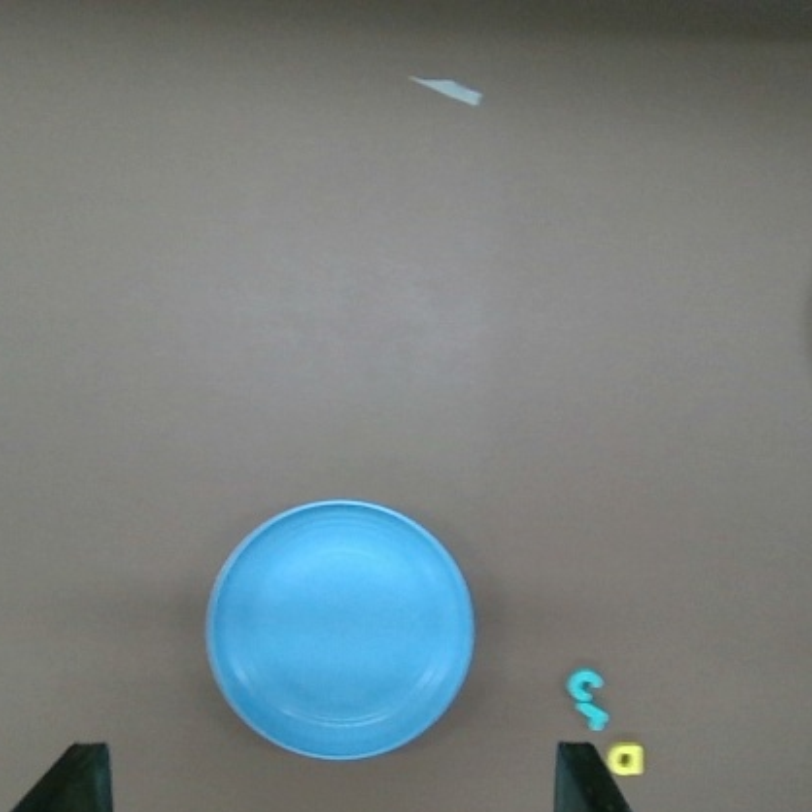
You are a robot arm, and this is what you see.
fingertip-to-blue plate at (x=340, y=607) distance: 42.5 cm
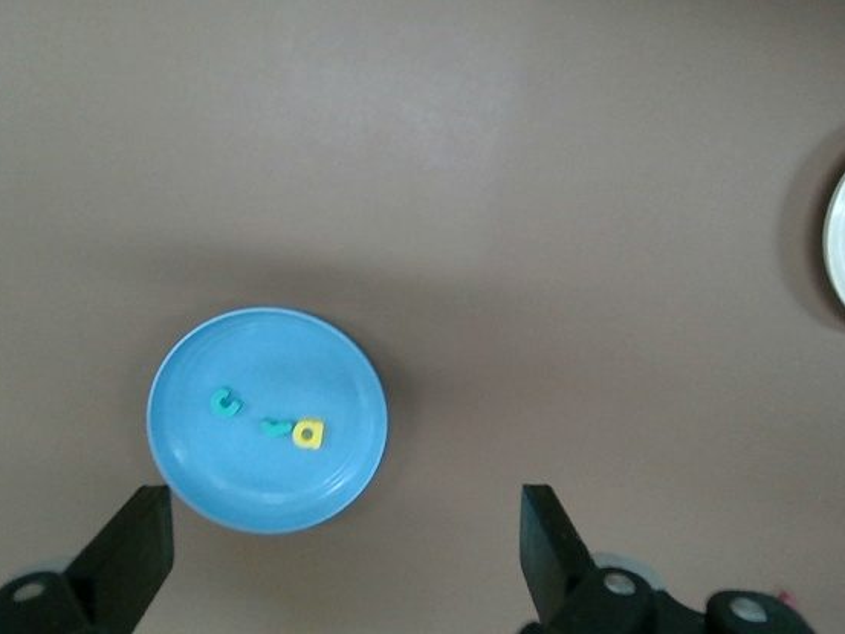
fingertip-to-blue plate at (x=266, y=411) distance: 36.7 cm
